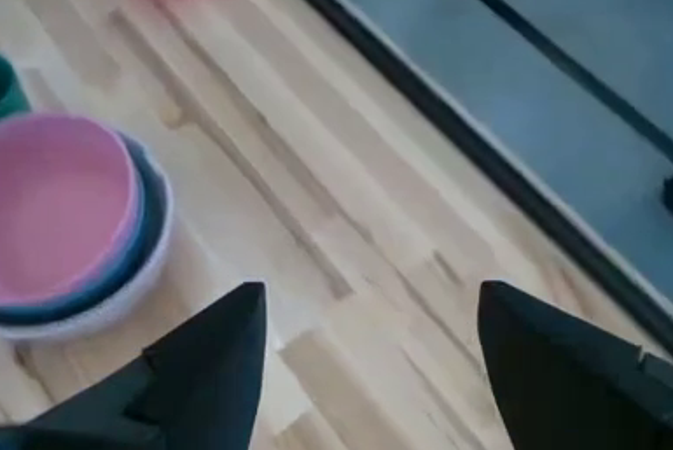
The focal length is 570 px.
Can you tell me whether the gripper should move up or down in the image to get closer to the white bowl at (x=111, y=310)? -> down
How must the pale pink bowl at (x=30, y=228) translate in the camera frame (left/right, up/down, forward/back) to arrive where the white bowl at (x=111, y=310) is? Report lengths in inches. -> right by 3.3 inches, down by 2.3 inches, back by 2.0 inches
